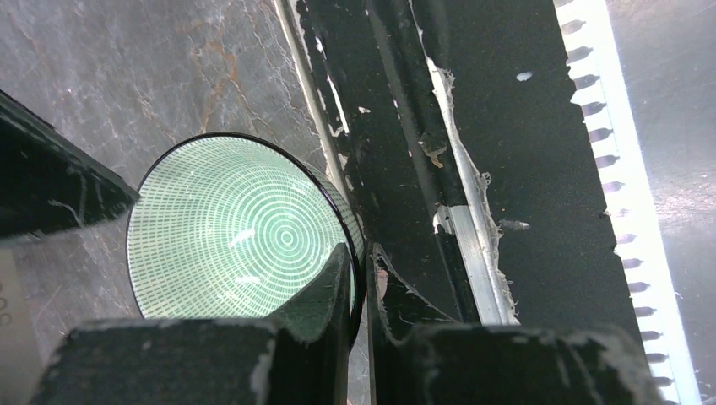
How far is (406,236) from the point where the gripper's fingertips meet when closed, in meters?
0.046

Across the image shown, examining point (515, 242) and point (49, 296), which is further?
point (49, 296)

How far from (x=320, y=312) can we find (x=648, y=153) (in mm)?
140

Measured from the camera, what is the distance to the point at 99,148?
27.3cm

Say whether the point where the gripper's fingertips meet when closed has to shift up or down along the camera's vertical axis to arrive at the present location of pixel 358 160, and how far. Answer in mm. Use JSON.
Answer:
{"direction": "up", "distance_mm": 41}

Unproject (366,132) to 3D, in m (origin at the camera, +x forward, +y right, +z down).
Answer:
(0.184, 0.002, -0.036)

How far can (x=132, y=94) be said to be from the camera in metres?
0.246

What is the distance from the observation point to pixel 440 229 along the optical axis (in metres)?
0.180

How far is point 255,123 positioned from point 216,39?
0.054 meters

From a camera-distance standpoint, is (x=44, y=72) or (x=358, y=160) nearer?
(x=358, y=160)

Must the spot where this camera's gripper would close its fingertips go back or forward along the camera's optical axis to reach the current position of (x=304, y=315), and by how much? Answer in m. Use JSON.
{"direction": "back", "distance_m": 0.074}

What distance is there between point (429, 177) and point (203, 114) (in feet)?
0.478

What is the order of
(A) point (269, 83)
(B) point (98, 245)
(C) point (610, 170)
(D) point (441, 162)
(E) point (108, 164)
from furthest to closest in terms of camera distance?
1. (B) point (98, 245)
2. (E) point (108, 164)
3. (A) point (269, 83)
4. (D) point (441, 162)
5. (C) point (610, 170)

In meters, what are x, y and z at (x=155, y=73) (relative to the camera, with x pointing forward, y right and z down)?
(0.234, -0.134, -0.084)

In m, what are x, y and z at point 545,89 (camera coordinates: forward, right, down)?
(0.146, 0.073, -0.046)

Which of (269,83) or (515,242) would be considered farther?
(269,83)

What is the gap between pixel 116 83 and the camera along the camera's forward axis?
0.250 meters

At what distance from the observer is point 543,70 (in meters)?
0.145

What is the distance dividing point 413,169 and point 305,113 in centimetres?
6.7

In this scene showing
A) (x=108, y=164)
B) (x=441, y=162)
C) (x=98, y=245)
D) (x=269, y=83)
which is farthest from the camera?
(x=98, y=245)

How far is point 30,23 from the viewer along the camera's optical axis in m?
0.272

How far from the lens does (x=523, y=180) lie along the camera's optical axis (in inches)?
6.15

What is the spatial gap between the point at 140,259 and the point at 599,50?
0.689 feet

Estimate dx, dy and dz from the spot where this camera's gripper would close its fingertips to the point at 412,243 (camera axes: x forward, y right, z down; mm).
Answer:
(38, 27, 2)

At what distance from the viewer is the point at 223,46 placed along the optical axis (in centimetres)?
20.8

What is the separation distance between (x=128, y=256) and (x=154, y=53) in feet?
0.461

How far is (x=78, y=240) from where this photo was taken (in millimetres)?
310
